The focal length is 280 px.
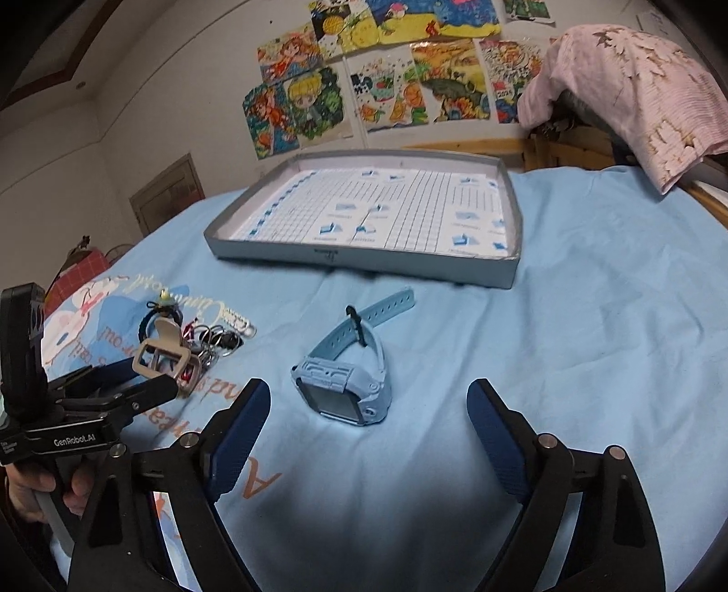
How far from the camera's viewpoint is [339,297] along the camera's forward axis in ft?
0.78

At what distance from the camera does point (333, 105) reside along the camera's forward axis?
94.9 centimetres

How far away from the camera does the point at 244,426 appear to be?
3.20 inches

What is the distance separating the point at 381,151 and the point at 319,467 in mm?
424

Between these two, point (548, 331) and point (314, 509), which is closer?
point (314, 509)

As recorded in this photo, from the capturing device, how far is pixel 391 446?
12.7 cm

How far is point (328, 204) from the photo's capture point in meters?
0.34

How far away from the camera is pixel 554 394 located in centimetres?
10.5

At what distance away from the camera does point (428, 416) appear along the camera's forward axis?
0.14m

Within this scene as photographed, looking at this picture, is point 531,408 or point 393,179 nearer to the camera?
point 531,408

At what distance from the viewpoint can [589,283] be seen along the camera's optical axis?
15.6cm

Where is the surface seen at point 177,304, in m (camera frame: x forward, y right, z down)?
(0.271, -0.218, -0.004)

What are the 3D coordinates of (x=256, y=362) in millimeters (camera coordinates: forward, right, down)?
(185, -77, 38)

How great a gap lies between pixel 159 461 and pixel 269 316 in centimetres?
18.7

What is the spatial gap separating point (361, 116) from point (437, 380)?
45.47 inches

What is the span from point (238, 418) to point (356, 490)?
0.07m

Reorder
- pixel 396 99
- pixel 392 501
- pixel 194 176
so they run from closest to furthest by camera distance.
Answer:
pixel 392 501 < pixel 396 99 < pixel 194 176
